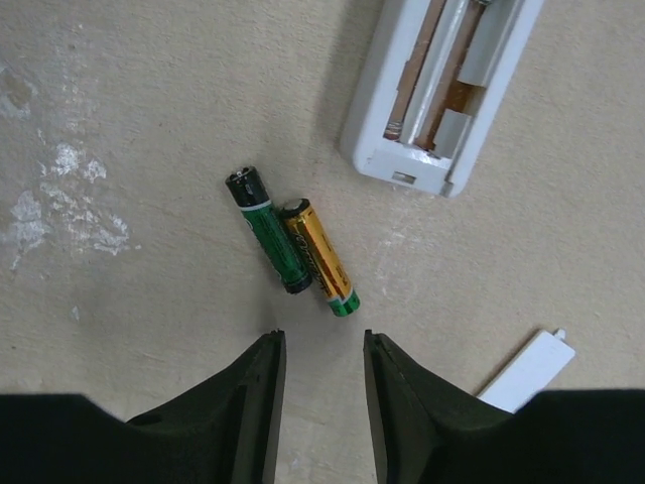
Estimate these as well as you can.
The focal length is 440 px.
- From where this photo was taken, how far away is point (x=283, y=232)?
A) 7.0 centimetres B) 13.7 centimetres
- B) 13.7 centimetres
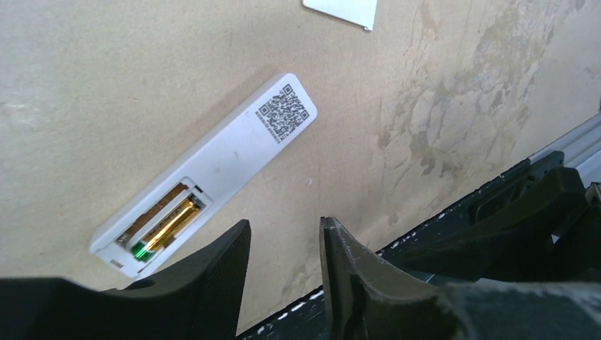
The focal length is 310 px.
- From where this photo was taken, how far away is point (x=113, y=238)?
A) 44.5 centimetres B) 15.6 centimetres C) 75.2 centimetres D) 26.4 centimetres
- B) 15.6 centimetres
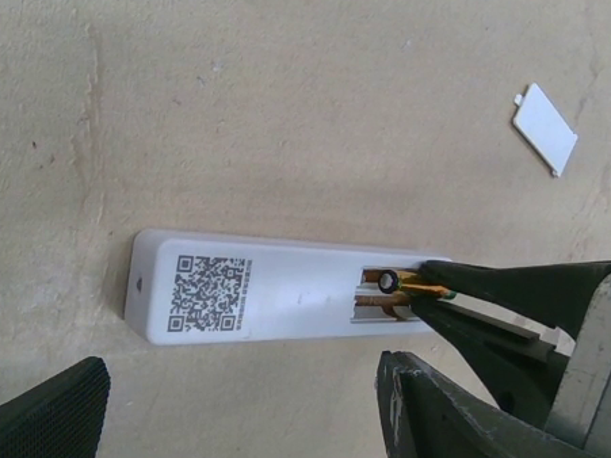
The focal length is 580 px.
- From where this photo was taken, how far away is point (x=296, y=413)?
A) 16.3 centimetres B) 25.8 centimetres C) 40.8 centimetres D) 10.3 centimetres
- B) 25.8 centimetres
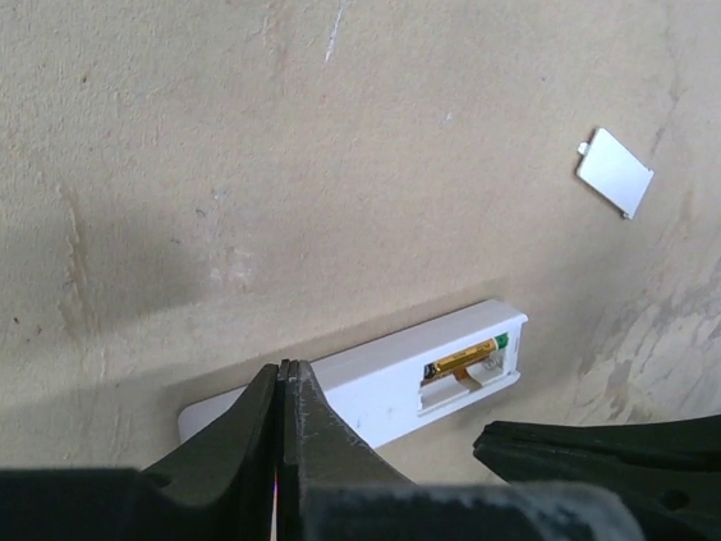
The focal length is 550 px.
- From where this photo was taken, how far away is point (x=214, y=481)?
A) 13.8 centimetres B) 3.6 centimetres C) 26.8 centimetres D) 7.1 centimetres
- D) 7.1 centimetres
